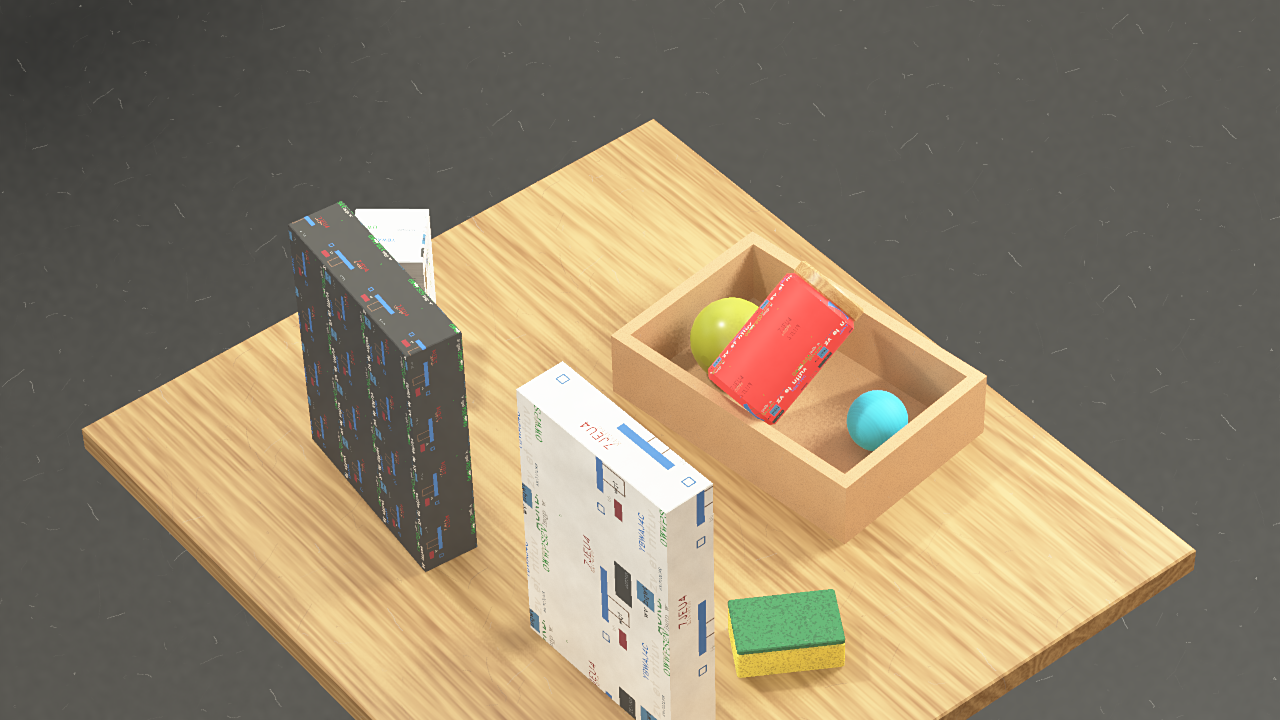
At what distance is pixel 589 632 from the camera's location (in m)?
3.473

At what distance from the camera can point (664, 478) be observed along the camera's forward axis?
3.272m

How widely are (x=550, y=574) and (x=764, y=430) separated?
28.2cm

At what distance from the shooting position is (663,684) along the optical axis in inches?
134.06

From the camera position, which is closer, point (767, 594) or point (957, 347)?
point (767, 594)

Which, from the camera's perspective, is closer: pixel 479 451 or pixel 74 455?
pixel 479 451

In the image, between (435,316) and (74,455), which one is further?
(74,455)

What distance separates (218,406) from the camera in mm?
3782

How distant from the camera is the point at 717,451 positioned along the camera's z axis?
3707mm

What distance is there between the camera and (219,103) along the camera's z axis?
5133 mm

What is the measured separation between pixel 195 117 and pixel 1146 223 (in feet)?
4.083

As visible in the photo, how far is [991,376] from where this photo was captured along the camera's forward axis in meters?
4.738

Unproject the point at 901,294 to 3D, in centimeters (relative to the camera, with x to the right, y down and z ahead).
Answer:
(32.5, -8.1, 484.5)

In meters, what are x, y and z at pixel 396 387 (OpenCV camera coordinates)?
(-0.217, 0.025, 3.479)

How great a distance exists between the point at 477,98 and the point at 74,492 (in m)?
0.842

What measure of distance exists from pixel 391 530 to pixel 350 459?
0.079 meters

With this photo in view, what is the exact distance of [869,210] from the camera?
495.7cm
